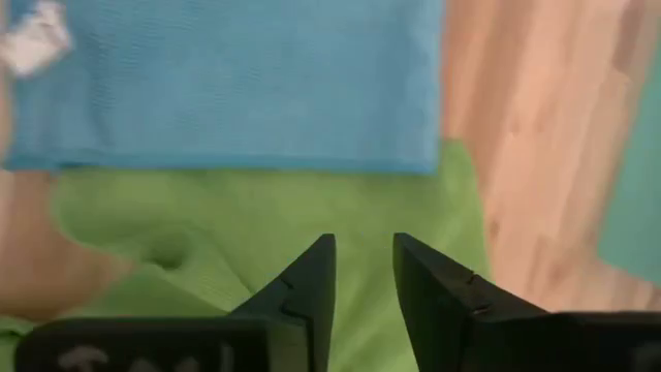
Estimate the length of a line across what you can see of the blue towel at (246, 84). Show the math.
Actual size ≈ 20.8 cm
Edges: (13, 83), (438, 86)
Size in the image = sqrt((438 - 13)^2 + (86 - 83)^2) = 425 px
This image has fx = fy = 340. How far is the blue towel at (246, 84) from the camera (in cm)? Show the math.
Distance from the camera = focal length * actual size / size in the image = 340 * 20.8 / 425 = 16.6 cm
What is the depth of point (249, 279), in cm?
17.7
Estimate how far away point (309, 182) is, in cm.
18.4
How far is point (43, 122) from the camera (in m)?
0.14
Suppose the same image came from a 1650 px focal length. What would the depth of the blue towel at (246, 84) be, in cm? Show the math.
Distance from the camera = focal length * actual size / size in the image = 1650 * 20.8 / 425 = 80.8 cm
